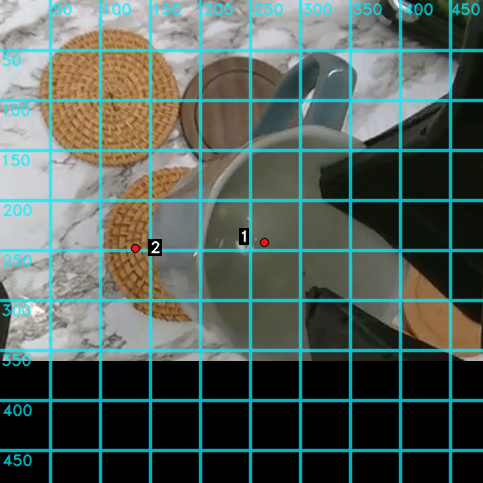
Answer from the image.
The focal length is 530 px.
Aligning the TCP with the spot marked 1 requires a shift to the right.
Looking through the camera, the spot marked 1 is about 0.219 meters away.
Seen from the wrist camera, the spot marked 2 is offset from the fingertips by 0.024 meters left.
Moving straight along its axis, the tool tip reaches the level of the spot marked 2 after 0.147 meters.
